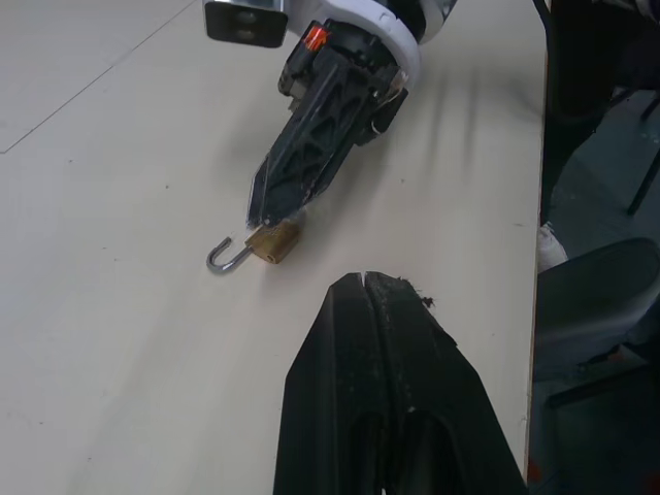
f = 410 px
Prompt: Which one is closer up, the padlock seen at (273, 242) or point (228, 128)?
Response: The padlock seen at (273, 242)

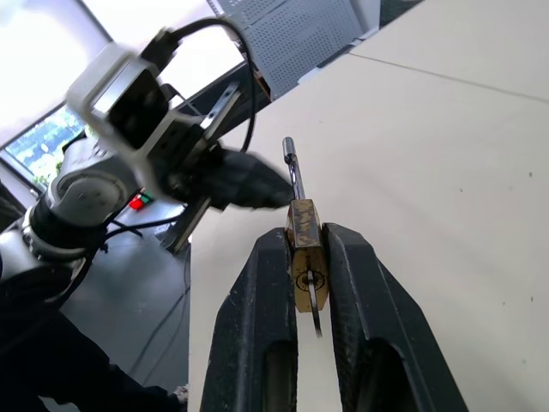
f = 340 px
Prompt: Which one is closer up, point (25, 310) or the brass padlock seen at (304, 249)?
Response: The brass padlock seen at (304, 249)

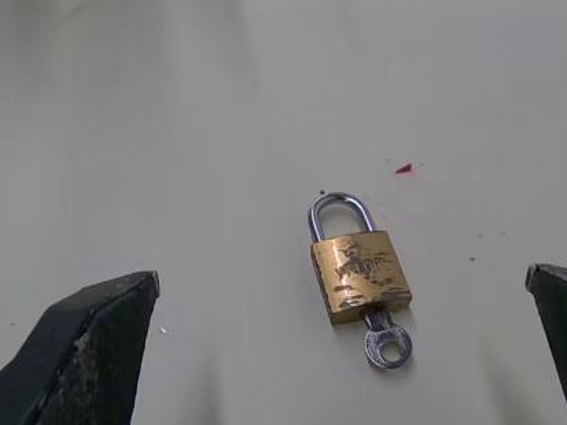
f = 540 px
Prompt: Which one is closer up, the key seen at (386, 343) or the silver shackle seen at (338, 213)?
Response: The key

